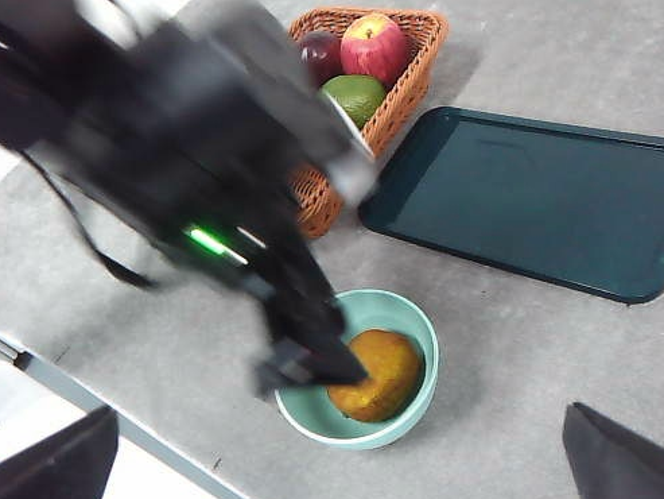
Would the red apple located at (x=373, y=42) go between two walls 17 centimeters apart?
Yes
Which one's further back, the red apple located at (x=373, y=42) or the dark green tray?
red apple
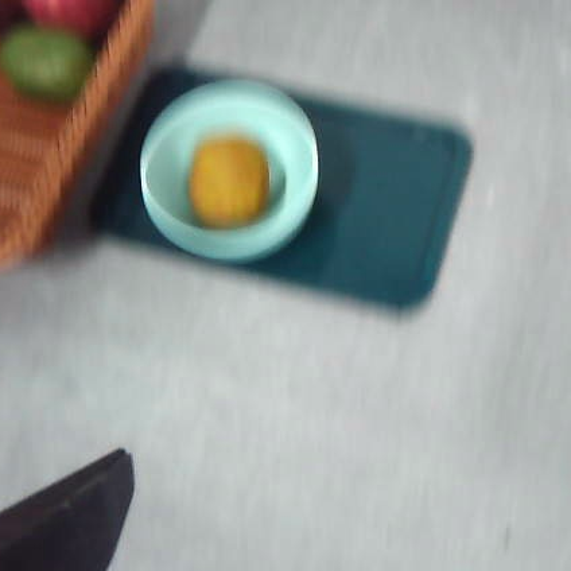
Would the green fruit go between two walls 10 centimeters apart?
Yes
